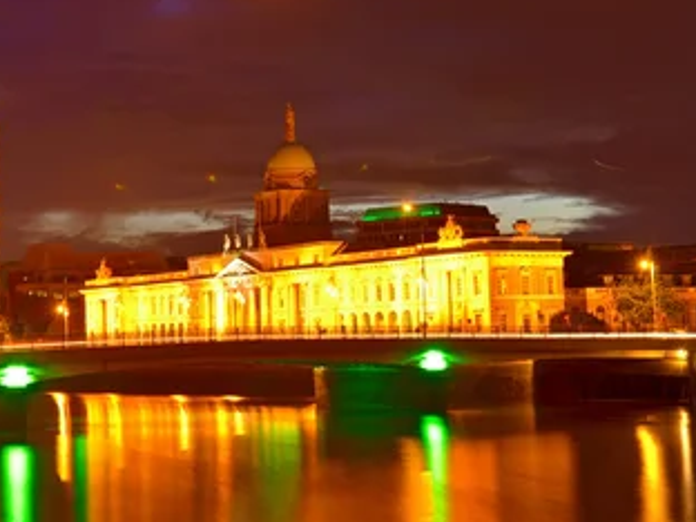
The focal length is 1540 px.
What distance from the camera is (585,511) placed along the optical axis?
45829mm

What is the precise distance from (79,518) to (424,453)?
20.9 metres

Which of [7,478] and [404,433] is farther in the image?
[404,433]

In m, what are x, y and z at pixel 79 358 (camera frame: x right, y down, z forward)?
(-13.65, 4.94, 77.69)

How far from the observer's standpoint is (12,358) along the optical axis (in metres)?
73.6

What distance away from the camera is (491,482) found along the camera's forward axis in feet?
174

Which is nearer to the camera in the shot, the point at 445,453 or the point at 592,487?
the point at 592,487

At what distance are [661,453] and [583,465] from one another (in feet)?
13.5

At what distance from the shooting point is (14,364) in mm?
73588

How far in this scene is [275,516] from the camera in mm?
45756

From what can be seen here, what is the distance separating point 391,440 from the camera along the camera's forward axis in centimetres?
7012

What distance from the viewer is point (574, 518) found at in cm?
4461

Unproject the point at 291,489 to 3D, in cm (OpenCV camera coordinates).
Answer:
(-192, 769, 5198)

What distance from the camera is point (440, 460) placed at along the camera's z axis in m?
60.9

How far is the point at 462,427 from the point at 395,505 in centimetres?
3004

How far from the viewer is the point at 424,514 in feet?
150

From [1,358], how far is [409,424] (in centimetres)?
2120

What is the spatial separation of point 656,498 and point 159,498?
52.0 feet

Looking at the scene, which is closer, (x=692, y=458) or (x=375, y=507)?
(x=375, y=507)

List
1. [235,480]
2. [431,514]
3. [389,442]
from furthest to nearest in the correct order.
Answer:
1. [389,442]
2. [235,480]
3. [431,514]

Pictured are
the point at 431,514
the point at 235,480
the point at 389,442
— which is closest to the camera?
the point at 431,514

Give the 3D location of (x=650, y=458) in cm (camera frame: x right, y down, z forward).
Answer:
(1125, 736, 5854)

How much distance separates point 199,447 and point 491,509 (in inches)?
972
